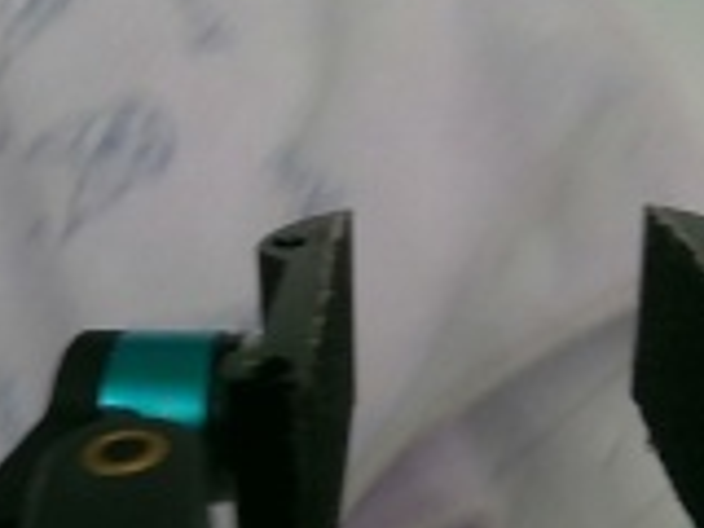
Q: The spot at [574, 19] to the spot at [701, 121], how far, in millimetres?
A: 36 millimetres
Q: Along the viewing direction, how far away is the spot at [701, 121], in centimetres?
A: 17.8 centimetres
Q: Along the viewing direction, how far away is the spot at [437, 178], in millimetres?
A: 184 millimetres
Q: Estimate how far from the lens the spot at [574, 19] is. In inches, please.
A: 7.7 inches
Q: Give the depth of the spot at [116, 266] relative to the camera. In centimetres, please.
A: 19.1 centimetres
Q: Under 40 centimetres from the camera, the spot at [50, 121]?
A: Yes
